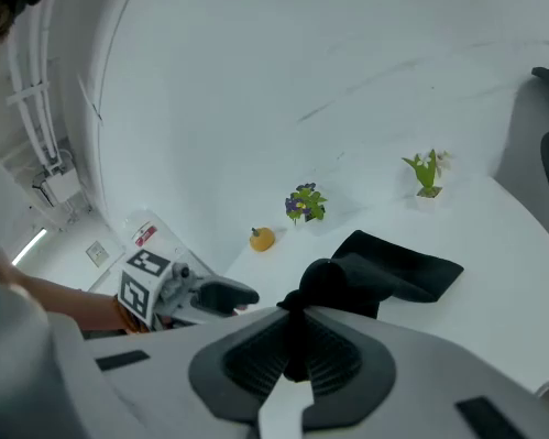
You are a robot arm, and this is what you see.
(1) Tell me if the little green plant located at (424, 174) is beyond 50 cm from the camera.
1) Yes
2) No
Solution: 2) No
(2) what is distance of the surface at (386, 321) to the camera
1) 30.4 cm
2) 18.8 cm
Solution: 2) 18.8 cm
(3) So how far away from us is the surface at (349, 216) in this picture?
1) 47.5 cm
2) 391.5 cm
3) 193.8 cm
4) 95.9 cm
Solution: 1) 47.5 cm
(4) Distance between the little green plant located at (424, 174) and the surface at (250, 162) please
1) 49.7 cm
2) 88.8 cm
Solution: 1) 49.7 cm
